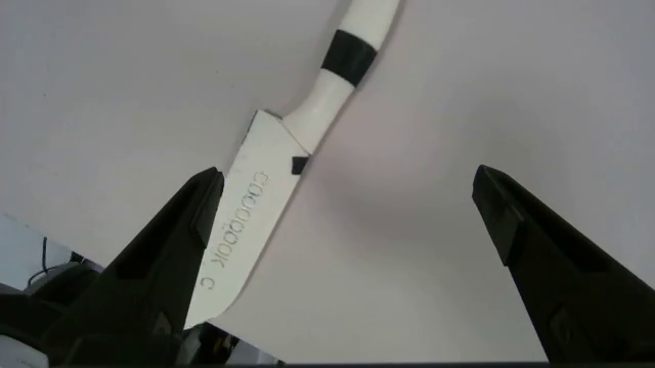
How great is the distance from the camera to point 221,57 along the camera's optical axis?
0.715 ft

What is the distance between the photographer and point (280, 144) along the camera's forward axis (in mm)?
216

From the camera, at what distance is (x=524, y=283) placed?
0.095 m

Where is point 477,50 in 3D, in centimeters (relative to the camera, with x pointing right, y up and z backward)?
(10.0, 8.8, -21.7)

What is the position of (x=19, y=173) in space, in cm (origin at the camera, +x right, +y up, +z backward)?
(-21.4, 0.8, -23.1)

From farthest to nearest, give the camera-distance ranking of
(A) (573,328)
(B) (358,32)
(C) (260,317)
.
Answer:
(C) (260,317) → (B) (358,32) → (A) (573,328)

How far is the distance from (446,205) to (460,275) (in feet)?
0.178

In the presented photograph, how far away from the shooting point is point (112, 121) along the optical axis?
225 mm

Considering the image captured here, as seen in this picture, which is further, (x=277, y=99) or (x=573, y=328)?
(x=277, y=99)

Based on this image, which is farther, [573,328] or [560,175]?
[560,175]

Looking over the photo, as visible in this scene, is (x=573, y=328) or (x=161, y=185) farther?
(x=161, y=185)

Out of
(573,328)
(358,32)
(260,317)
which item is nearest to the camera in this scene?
(573,328)

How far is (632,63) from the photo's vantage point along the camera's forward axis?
218 mm

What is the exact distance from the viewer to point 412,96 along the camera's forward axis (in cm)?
22.2

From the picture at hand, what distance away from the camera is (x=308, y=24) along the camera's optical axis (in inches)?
8.43

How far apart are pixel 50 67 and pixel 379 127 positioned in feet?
0.729

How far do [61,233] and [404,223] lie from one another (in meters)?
0.247

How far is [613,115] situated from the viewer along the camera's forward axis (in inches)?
8.82

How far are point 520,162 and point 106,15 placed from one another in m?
0.293

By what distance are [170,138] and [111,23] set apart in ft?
0.269

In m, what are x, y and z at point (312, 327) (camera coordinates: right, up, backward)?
(-0.010, -0.109, -0.251)

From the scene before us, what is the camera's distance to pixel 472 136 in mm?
226

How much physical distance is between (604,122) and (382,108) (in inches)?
6.02
